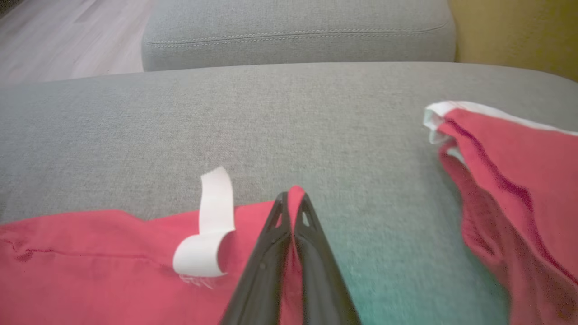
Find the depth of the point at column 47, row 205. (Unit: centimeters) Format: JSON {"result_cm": 15.5}
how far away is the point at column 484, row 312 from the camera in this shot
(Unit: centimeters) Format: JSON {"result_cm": 11.2}
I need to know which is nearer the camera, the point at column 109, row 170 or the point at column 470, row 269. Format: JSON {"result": "point at column 470, row 269"}
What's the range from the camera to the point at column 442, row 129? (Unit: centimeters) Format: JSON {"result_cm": 12.4}
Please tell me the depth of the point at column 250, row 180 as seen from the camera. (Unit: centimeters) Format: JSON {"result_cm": 15.5}
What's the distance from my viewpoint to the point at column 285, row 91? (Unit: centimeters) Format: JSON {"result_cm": 20.8}
